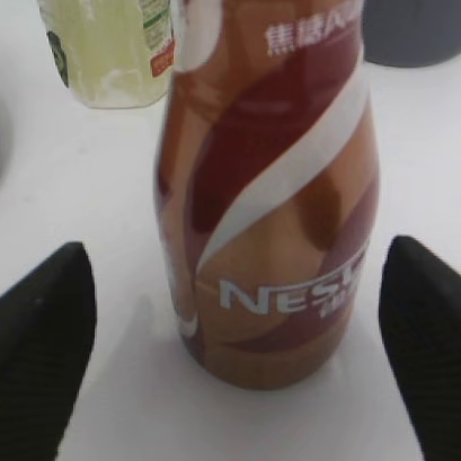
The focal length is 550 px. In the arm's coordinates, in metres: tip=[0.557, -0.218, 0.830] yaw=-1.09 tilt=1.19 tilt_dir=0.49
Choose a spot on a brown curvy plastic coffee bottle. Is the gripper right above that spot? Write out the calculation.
Brown curvy plastic coffee bottle: at (267, 156)
Where the gripper would land: (241, 285)
Gap right in the picture: about 0.006 m
Gap up in the picture: about 0.008 m
Picture right, in the arm's axes = (cos(yaw), sin(yaw)) = (cos(-1.09), sin(-1.09)) = (0.462, -0.887)
Picture up, in the arm's axes = (-sin(yaw), cos(yaw)) = (0.887, 0.462)
Move = gap right * picture right + gap up * picture up = 0.006 * (0.462, -0.887) + 0.008 * (0.887, 0.462) = (0.010, -0.002) m
Target = tip + move = (0.557, -0.218) + (0.010, -0.002) = (0.567, -0.220) m
Length of the move = sqrt(0.010^2 + (-0.002)^2) = 0.010 m
Lined up (within 0.02 m)? 0.010 < 0.02, so yes
